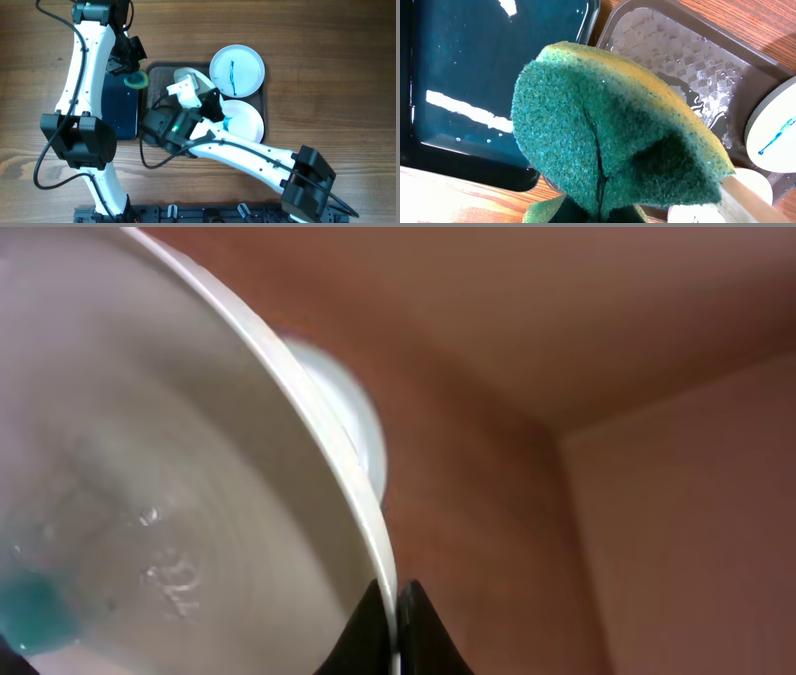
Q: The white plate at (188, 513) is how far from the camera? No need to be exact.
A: 4 inches
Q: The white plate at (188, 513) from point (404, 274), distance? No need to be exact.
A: 19 inches
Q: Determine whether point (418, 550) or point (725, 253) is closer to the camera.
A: point (418, 550)
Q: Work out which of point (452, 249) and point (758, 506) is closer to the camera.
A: point (452, 249)
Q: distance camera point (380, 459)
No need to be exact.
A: 16 inches
